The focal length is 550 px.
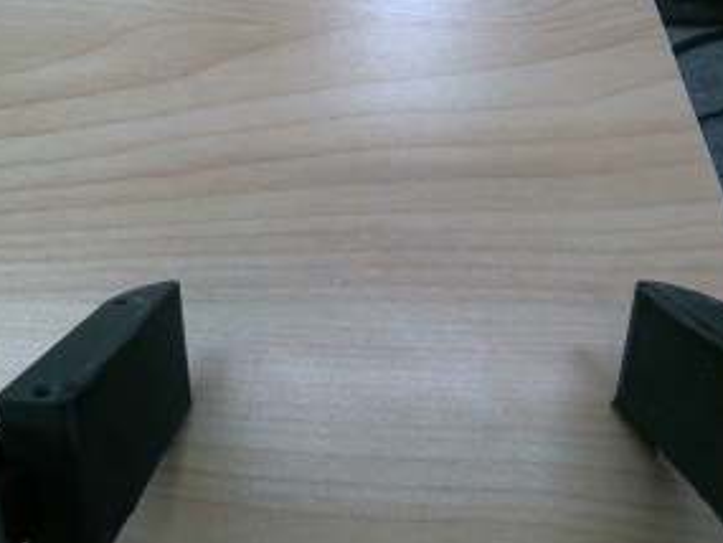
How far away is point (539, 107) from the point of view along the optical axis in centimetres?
14.4

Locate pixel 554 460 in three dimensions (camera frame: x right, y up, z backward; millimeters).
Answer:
(36, -35, -101)

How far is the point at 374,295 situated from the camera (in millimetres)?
117

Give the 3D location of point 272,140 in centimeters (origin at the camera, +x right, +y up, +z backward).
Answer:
(-2.2, 3.2, -13.7)

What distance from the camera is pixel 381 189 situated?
13.0 cm

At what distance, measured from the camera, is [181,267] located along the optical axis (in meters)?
0.12

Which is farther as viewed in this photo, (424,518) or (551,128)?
(551,128)

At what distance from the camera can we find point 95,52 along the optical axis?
0.15 m

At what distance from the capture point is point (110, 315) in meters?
0.08

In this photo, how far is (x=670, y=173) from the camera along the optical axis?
0.442ft

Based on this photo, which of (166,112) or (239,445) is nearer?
(239,445)

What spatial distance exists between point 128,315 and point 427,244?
6.7 cm

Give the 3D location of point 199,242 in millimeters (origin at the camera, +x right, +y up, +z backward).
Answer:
(-36, 6, -122)

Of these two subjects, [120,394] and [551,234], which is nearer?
[120,394]

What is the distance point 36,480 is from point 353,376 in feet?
0.19

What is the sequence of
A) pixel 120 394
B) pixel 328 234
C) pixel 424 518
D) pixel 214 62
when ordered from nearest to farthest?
pixel 120 394, pixel 424 518, pixel 328 234, pixel 214 62

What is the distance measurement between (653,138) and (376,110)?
0.07m

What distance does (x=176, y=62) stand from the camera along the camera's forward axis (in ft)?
0.49

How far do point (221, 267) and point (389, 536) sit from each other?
63 millimetres

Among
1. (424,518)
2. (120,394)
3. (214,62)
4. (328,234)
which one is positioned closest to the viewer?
(120,394)

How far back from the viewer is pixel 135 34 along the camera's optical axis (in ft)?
0.51

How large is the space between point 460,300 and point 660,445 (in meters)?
0.05

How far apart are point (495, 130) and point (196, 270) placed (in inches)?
3.19
